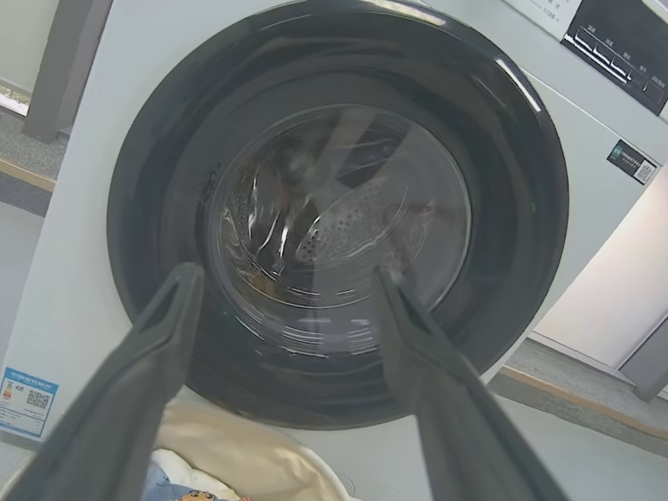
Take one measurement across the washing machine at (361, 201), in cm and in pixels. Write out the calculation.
True size ≈ 58.7 cm
Endpoints: (78, 115), (581, 268)
Apparent size = √((581 - 78)² + (268 - 115)²) = 526 px
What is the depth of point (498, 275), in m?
0.479
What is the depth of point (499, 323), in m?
0.491
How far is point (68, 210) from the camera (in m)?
0.444
